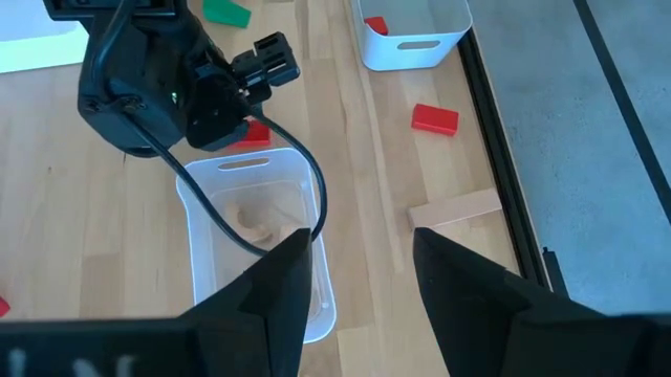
To push the plain light-wood block seen at (436,214) away from the gripper, which side of it should your hand go on, right or left, as seen from the camera?
Answer: left
From the camera's view, to sweep the red block seen at (434,119) away from the gripper, do you sweep to the left?
Answer: no
